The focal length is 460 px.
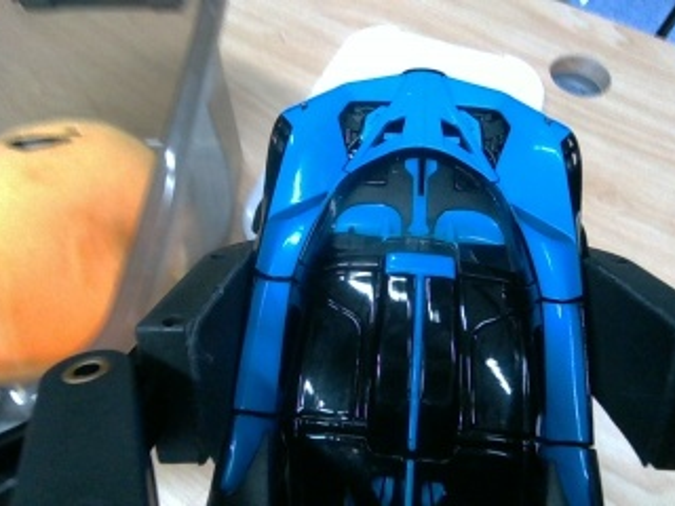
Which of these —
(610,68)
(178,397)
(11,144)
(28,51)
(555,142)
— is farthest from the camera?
(28,51)

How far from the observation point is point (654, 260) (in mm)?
285

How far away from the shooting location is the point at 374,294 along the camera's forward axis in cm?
7.6

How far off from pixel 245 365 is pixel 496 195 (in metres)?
0.05

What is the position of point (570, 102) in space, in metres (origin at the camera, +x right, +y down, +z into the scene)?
(0.186, -0.120, 0.353)

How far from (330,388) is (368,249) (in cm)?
2.4

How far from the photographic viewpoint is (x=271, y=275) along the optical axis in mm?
79

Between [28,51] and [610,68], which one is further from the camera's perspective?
[28,51]

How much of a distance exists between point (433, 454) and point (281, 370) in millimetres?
27

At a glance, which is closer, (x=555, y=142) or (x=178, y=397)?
(x=178, y=397)

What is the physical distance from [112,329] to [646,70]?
0.43 metres

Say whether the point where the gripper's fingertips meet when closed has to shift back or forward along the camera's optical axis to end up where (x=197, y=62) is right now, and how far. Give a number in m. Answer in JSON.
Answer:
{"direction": "forward", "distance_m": 0.094}

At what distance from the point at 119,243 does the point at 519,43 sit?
14.21 inches

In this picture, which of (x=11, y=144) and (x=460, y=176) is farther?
(x=11, y=144)

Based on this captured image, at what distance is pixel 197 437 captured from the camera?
66mm

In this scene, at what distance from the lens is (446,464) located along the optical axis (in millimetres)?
69

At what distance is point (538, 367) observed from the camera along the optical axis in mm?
73

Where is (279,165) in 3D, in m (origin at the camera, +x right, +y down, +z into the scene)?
(-0.011, -0.016, 0.085)

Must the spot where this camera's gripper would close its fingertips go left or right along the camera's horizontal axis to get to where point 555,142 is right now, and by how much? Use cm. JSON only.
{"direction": "right", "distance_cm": 2.6}

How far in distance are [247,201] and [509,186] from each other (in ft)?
0.84

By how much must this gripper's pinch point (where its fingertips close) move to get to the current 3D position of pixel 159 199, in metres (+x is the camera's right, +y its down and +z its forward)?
(-0.080, -0.026, 0.060)

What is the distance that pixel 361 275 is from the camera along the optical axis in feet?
0.25

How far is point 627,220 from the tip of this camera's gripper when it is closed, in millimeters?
264

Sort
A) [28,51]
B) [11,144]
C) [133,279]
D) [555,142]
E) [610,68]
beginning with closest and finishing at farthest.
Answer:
[555,142] → [133,279] → [11,144] → [610,68] → [28,51]

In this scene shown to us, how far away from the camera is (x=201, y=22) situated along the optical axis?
0.22 m

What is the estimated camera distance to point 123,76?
1.278ft

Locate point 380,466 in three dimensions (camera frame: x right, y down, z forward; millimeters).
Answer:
(7, 33, 69)
